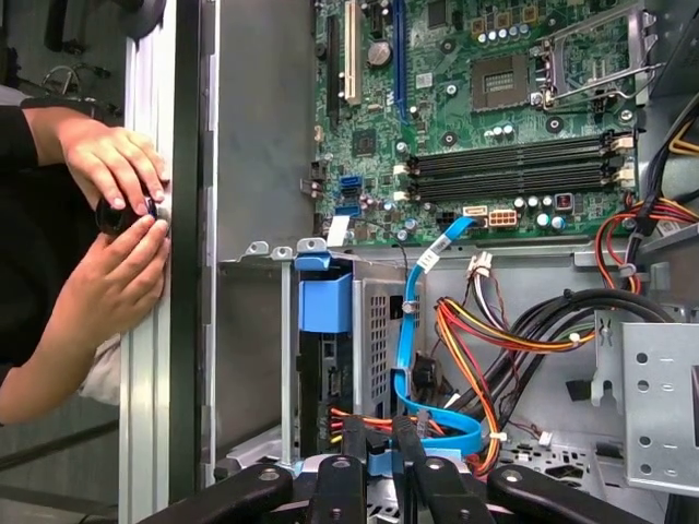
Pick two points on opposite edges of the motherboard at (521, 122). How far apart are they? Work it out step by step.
True span ≈ 24.5 cm
Edge pixels: (316, 122), (635, 122)
Span in the image = 635 - 316 = 319 px
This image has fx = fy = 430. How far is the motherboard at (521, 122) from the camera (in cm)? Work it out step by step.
Distance = focal length * true span / span in the image = 430 * 24.5 / 319 = 33.0 cm
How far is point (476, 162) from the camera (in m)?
0.322
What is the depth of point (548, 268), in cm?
31.4
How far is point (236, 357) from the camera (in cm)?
28.5
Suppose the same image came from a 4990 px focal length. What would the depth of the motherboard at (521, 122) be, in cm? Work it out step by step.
Distance = focal length * true span / span in the image = 4990 * 24.5 / 319 = 383.2 cm
